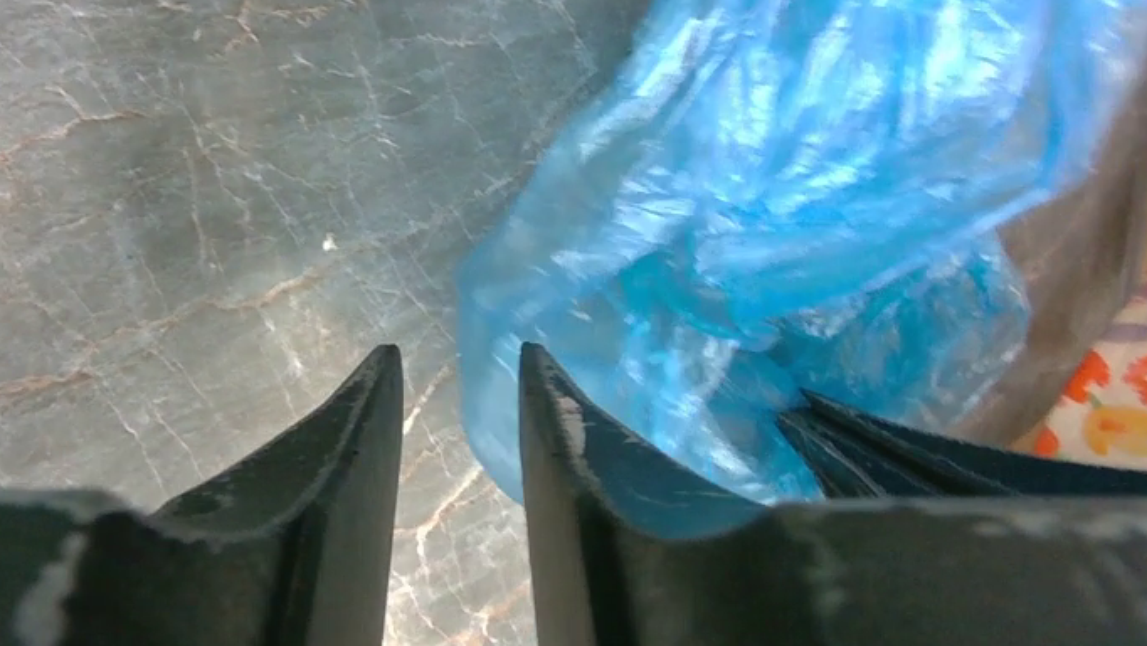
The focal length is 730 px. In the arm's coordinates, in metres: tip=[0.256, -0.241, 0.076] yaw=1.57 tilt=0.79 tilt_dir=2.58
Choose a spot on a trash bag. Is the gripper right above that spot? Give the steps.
Trash bag: at (740, 253)
Going straight down, the gripper lands at: (348, 290)
Error right in the image ≈ 0.089 m
Error up in the image ≈ 0.012 m
Image right, in the arm's axes = (cos(yaw), sin(yaw)) = (cos(1.57), sin(1.57)) = (0.001, 1.000)
Image up, in the arm's axes = (-sin(yaw), cos(yaw)) = (-1.000, 0.001)
Move = error right × image right + error up × image up = 0.089 × (0.001, 1.000) + 0.012 × (-1.000, 0.001) = (-0.012, 0.089) m
New position = tip + move = (0.256, -0.241) + (-0.012, 0.089) = (0.244, -0.152) m
Distance to move = √((-0.012)² + 0.089²) = 0.090 m
Lined up (within 0.02 m)? 0.090 ≥ 0.02, so no
